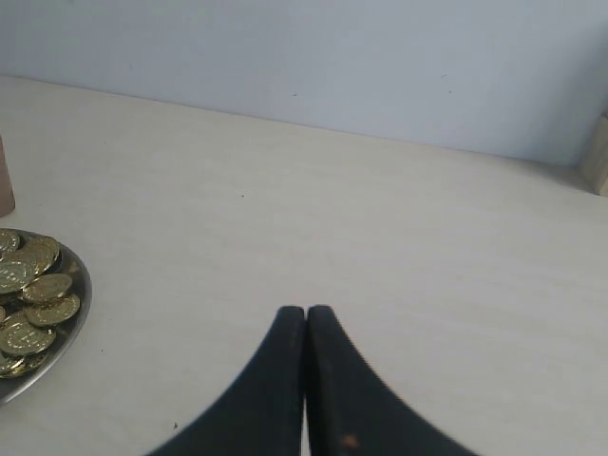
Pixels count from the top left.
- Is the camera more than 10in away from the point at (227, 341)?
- Yes
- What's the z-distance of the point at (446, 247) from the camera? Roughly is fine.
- About 19in from the camera.
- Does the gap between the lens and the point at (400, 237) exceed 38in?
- No
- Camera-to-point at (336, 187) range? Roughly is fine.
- I'd say 22in.
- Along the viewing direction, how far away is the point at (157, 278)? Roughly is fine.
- Depth: 15in.
